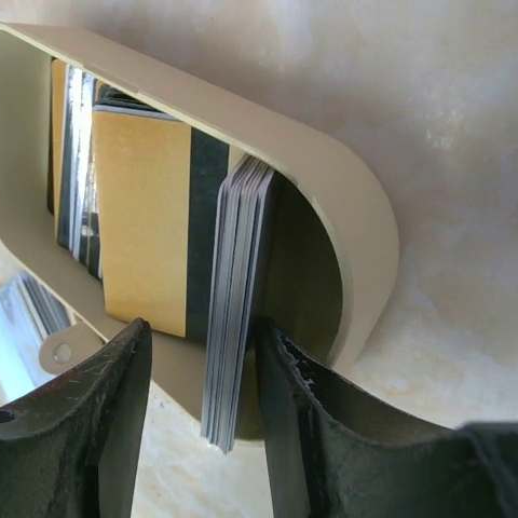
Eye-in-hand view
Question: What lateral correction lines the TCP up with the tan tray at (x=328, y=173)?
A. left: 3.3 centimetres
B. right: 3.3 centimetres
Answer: B

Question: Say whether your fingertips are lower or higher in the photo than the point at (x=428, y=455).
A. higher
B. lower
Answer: A

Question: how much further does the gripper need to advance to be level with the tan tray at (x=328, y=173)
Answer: 1.5 centimetres

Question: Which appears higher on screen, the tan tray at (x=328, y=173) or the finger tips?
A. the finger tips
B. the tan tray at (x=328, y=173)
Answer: B

